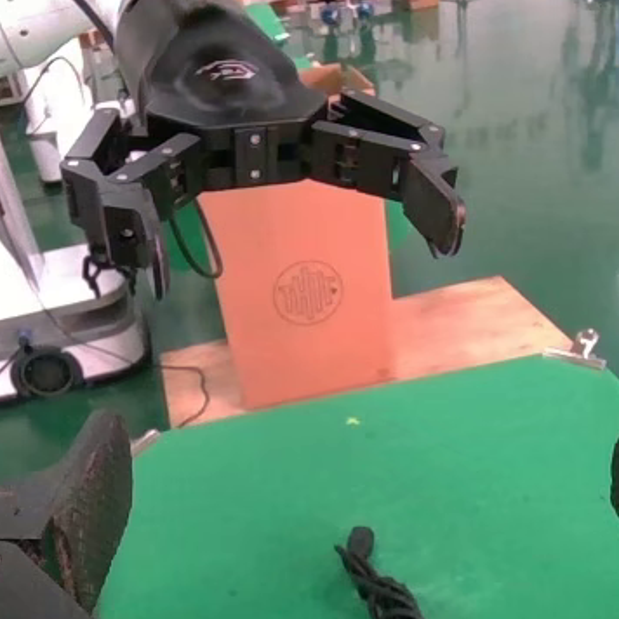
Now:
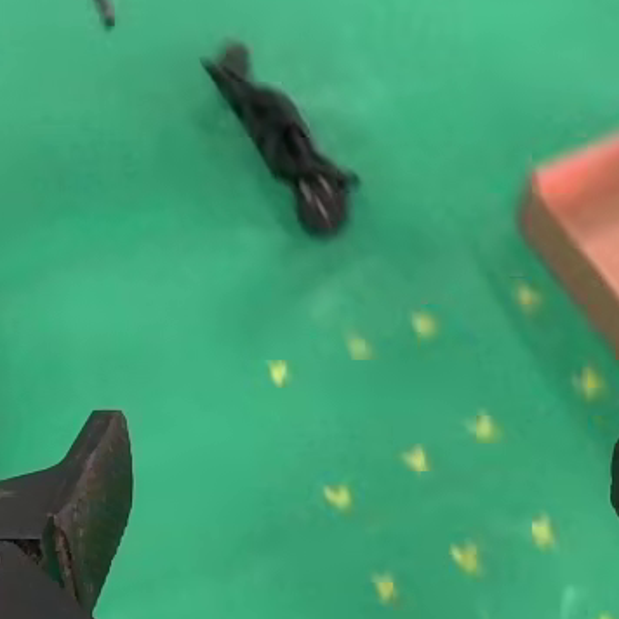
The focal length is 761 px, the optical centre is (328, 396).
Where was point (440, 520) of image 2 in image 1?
out of view
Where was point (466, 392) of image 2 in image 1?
out of view
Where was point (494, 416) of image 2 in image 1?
out of view
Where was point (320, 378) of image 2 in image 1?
out of view
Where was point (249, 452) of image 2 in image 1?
out of view
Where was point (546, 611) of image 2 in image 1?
out of view
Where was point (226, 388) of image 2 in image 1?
out of view
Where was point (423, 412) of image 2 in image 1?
out of view
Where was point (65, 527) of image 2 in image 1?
on the gripper
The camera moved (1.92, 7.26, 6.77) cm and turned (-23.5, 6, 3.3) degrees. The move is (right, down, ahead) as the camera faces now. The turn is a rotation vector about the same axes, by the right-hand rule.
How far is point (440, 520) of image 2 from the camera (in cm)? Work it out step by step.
Same point in image 1: out of view, so can't triangulate
Depth ~ 38.4 cm
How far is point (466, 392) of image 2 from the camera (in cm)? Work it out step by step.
Same point in image 1: out of view, so can't triangulate
Depth ~ 41.6 cm
